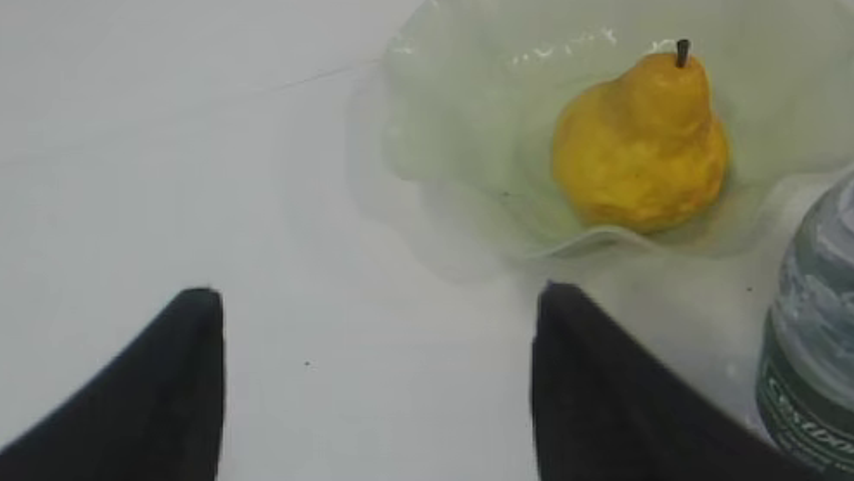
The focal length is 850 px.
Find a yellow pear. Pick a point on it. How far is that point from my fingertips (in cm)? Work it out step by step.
Where the fingertips would meet: at (376, 347), depth: about 12.0 cm
Yellow pear: at (642, 142), depth: about 34.9 cm
Forward = object depth - fingertip depth = 34.9 - 12.0 = 22.9 cm
Right of the fingertips: about 11.3 cm
Down from the fingertips: about -2.4 cm
Distance = sqrt(forward^2 + right^2 + down^2) = sqrt(22.9^2 + 11.3^2 + (-2.4)^2) = 25.6 cm
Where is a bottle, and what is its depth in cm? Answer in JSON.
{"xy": [834, 388], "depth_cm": 24.4}
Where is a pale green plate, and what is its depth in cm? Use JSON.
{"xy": [557, 12], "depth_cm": 47.4}
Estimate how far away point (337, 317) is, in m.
0.399
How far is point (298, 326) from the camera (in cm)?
40.1
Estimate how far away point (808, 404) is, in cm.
25.9
